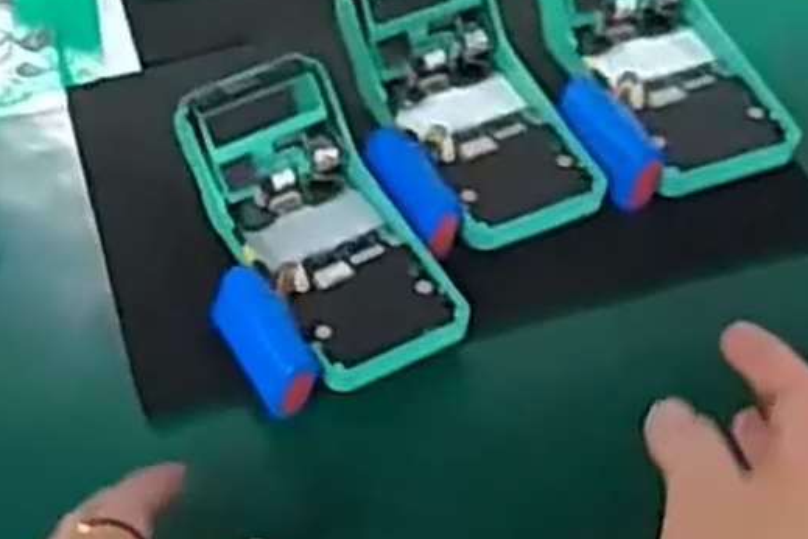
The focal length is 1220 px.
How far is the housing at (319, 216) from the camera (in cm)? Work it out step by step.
Opposite edges: (203, 85), (380, 379)
True span ≈ 16.3 cm
Span in the image = √((380 - 203)² + (379 - 85)²) = 343 px
Distance from the camera = focal length × true span / span in the image = 1220 × 16.3 / 343 = 58.0 cm
